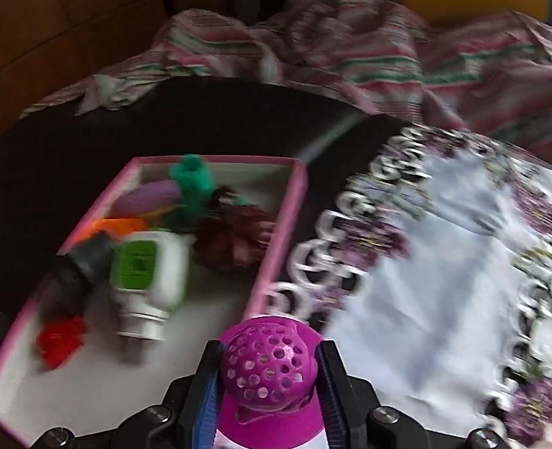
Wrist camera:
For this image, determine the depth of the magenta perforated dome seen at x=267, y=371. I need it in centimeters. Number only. 9.7
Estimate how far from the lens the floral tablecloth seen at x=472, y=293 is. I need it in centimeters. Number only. 23.1
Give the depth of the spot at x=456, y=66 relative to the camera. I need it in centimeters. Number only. 52.4
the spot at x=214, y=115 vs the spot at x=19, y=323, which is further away spot at x=214, y=115
